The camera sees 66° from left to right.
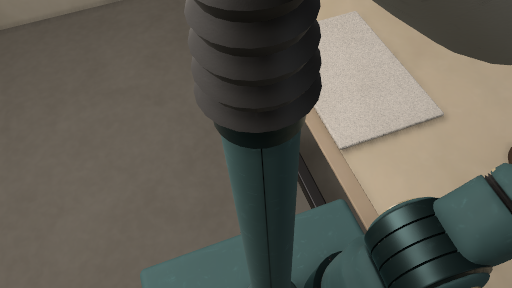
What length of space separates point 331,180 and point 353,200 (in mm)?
920

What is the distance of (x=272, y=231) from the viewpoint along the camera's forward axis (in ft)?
1.064

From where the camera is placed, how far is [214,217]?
1.724m

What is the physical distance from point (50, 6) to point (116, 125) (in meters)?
1.153

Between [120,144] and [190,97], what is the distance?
44.7 centimetres

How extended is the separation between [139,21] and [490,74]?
2135mm

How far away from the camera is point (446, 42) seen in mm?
91

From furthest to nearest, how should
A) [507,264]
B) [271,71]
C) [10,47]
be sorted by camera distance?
[10,47], [507,264], [271,71]

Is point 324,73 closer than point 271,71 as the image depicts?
No

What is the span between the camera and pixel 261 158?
23.6cm

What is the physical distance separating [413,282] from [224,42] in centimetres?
36.7

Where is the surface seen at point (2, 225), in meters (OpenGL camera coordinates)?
(-1.130, -0.363, -1.754)

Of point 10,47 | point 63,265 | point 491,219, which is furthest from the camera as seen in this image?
point 10,47

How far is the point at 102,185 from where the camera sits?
1850mm

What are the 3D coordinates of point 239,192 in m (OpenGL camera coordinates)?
(-0.012, -0.035, -0.284)

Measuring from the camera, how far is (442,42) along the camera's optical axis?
0.308 feet

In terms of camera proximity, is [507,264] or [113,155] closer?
[507,264]

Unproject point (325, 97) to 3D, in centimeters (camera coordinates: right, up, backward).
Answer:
(18.9, 12.6, -107.1)

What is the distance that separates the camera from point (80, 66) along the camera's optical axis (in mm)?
2349

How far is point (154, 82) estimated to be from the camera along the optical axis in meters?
2.237

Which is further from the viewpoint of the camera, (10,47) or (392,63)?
(10,47)

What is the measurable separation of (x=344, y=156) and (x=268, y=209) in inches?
27.93

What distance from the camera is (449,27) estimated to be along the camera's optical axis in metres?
0.079
